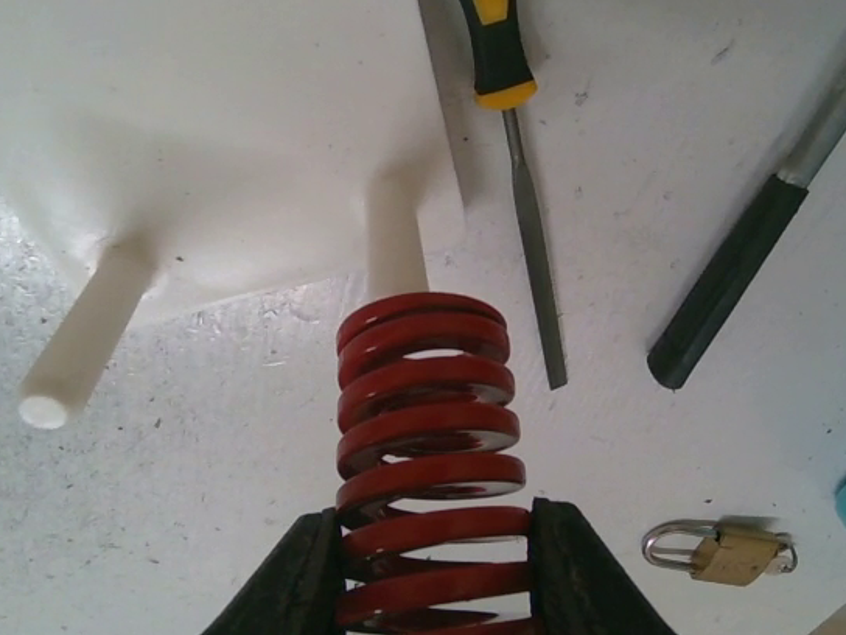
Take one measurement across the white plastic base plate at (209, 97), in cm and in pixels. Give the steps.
True span: about 12.1 cm
Opposite edges: (1, 190), (438, 95)
Apparent span = sqrt((438 - 1)^2 + (190 - 95)^2) = 447 px
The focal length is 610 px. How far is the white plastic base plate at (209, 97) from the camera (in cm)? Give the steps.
Depth = focal length * true span / apparent span = 610 * 12.1 / 447 = 16.5 cm
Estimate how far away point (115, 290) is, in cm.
15.3
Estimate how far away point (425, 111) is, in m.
0.162
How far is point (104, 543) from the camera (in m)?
0.274
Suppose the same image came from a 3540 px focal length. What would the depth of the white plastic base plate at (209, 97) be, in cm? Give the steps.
Depth = focal length * true span / apparent span = 3540 * 12.1 / 447 = 95.8 cm
